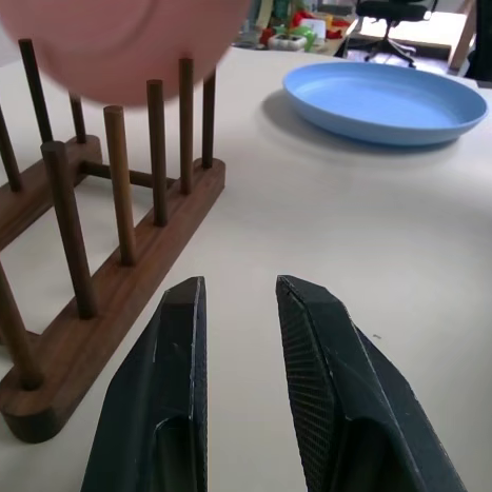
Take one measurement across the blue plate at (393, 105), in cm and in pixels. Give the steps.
Actual size ~ 18.4 cm
Endpoints: (287, 92), (484, 117)
Size in the image = sqrt((484 - 287)**2 + (117 - 92)**2) = 199 px
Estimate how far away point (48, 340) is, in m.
0.176
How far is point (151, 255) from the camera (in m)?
0.224
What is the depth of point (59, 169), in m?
0.145
